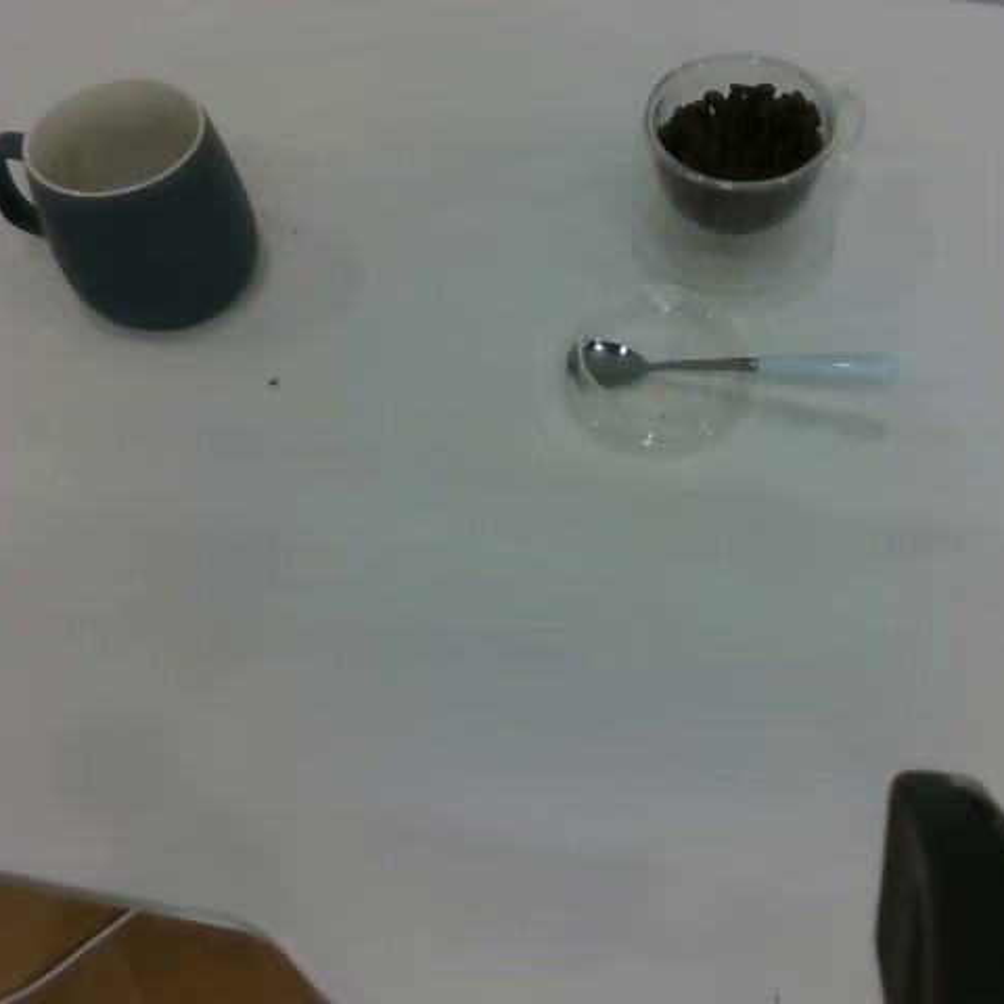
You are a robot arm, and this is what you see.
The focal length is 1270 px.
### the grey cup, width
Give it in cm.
I'd put it at 9.0 cm.

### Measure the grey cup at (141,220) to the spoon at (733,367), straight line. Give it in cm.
It's about 26.6 cm.

